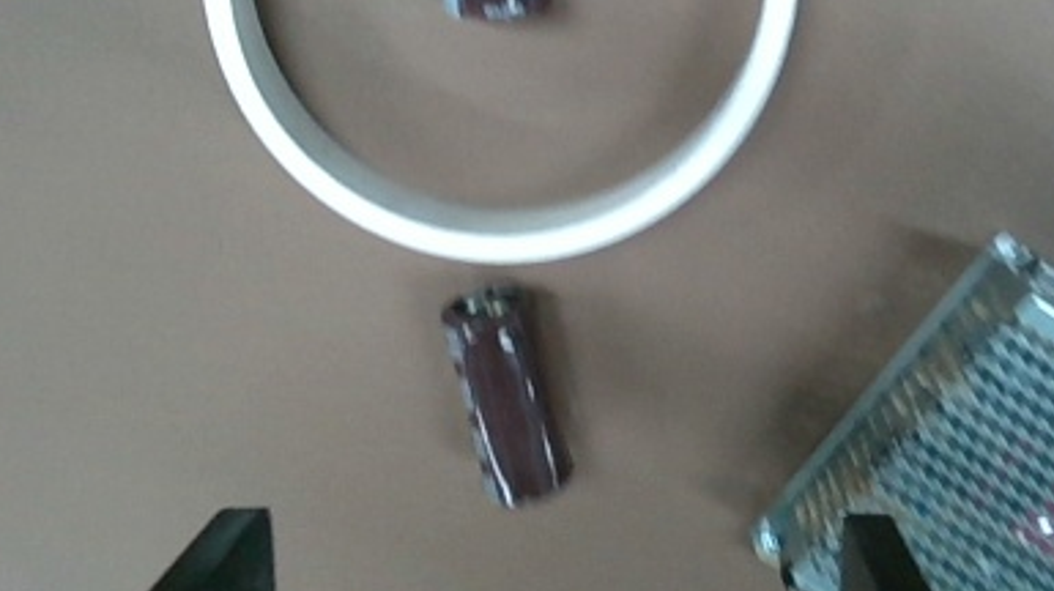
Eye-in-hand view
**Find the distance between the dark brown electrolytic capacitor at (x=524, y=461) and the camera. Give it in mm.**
320mm

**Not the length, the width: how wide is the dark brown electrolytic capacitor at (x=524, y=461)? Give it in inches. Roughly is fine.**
1in

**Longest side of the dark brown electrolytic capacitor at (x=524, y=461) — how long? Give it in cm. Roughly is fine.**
7cm

